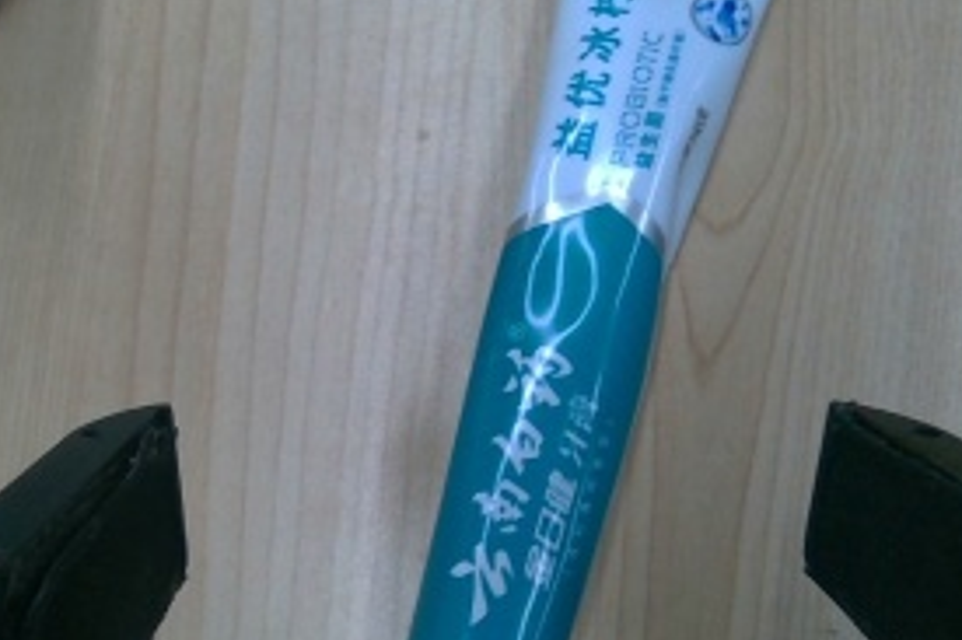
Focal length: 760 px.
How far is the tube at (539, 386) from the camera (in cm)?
15.0
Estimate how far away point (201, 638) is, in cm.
18.2
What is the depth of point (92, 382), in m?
0.187
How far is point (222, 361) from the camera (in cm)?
18.1
